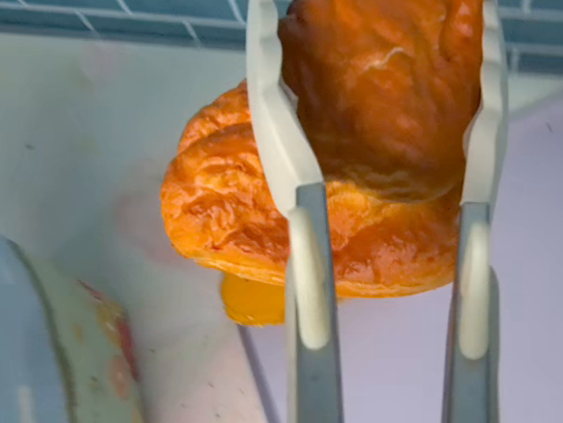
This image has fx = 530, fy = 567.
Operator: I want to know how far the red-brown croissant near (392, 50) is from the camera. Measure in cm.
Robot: 14.4cm
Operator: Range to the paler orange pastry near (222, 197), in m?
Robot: 0.154m
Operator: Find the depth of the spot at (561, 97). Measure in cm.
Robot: 47.9cm
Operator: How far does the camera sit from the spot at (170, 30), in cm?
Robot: 63.3cm
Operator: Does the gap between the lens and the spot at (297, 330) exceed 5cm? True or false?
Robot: true
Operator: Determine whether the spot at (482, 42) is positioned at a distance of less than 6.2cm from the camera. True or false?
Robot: false
